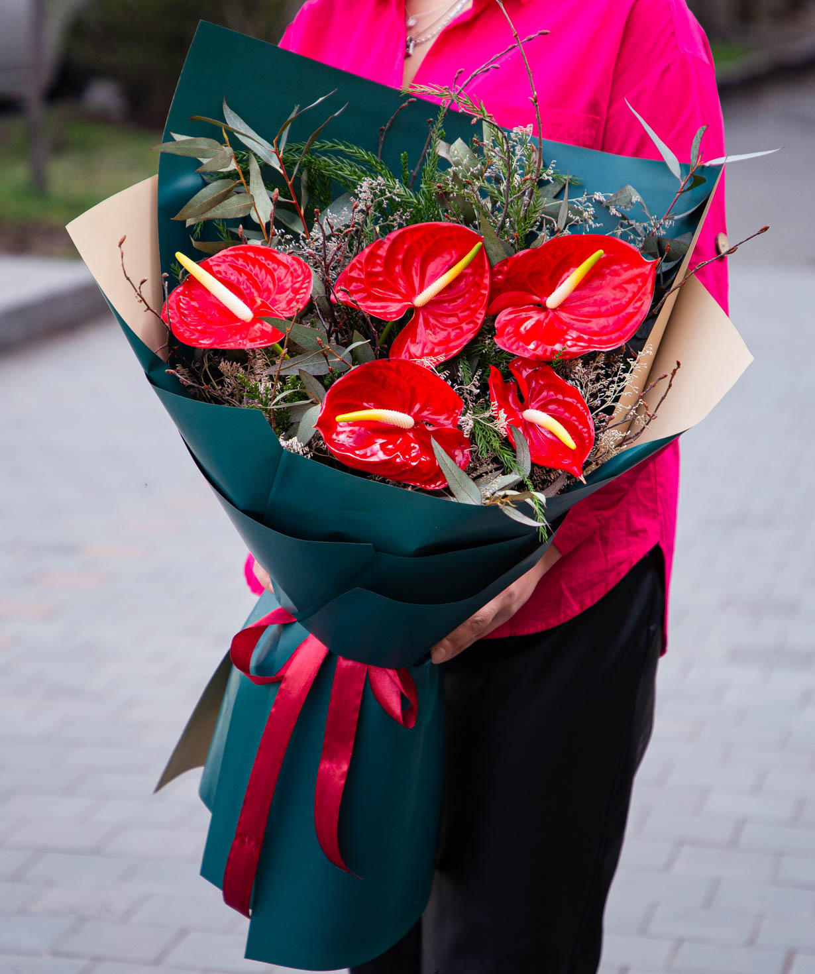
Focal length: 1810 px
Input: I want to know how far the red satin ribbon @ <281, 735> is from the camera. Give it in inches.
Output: 59.1
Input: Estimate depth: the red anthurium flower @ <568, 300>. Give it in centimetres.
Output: 134.7
